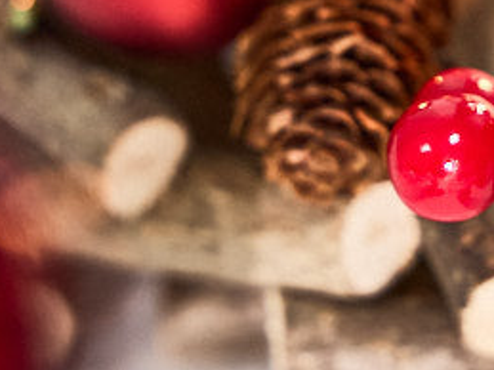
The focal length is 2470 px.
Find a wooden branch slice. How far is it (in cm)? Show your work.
Location: (260, 235)
Edges: (69, 235), (420, 239)
Size in pixels = √((420 - 69)² + (239 - 235)²) = 351 px
Actual size ≈ 4.7 cm
Distance = focal length · actual size / size in pixels = 2470 · 4.7 / 351 = 33.1 cm
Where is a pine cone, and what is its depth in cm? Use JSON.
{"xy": [340, 56], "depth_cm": 33.3}
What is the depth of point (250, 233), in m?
0.33
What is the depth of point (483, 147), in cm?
29.0
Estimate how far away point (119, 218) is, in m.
0.34
